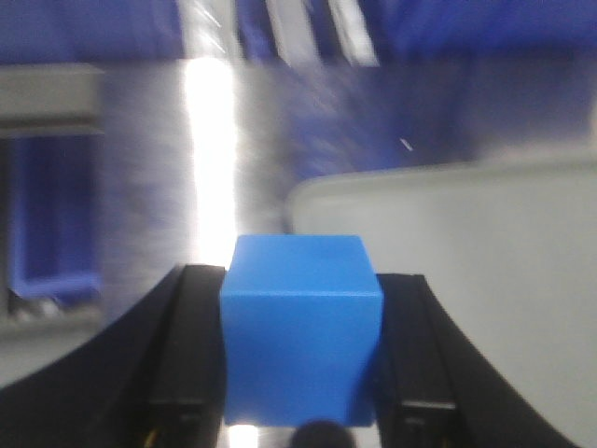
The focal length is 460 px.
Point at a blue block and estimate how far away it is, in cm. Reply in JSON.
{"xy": [301, 298], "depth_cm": 8.9}
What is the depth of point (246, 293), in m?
0.09
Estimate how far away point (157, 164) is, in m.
0.34
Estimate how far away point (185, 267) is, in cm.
10.8
